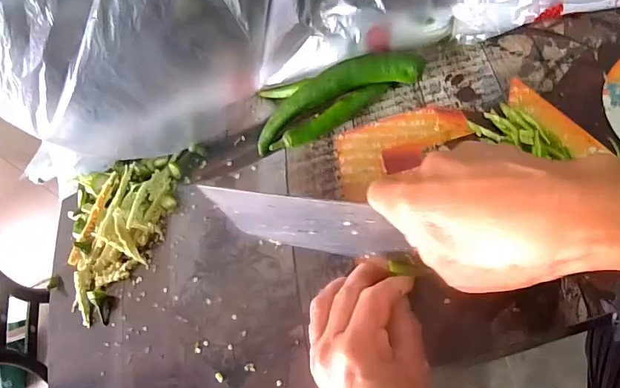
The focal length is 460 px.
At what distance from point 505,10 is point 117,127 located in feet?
1.410

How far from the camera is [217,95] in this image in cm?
44.9

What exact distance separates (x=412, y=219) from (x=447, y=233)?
20 millimetres

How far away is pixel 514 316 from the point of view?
26.0cm

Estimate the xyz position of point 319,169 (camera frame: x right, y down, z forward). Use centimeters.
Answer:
(0.8, -2.0, 37.9)

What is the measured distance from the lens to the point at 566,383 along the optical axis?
0.811 meters

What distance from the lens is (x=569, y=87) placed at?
0.318 meters

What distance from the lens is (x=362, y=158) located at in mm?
367

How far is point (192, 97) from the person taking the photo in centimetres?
45.4

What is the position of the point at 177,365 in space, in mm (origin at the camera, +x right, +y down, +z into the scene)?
(-118, 138, 353)

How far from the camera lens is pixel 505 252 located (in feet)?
0.545

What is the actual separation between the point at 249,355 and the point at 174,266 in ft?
0.392

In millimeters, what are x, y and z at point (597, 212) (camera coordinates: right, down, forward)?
(102, 6, 141)

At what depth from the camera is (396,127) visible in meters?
0.368

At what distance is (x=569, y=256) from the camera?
14.6cm
